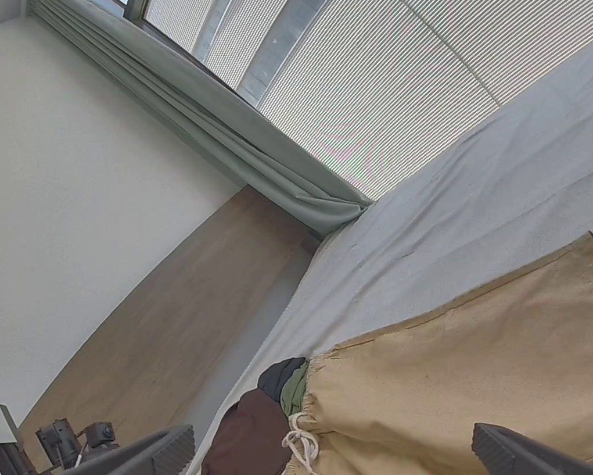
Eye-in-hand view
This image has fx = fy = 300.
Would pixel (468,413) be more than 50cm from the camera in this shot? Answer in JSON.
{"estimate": false}
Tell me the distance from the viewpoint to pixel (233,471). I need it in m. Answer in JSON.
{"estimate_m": 0.437}
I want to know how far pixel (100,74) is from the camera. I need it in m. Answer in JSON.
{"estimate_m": 1.464}
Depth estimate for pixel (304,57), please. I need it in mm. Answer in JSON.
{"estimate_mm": 1167}
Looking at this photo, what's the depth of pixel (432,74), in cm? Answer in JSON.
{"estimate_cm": 98.9}
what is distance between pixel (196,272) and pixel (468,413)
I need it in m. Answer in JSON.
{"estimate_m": 1.073}
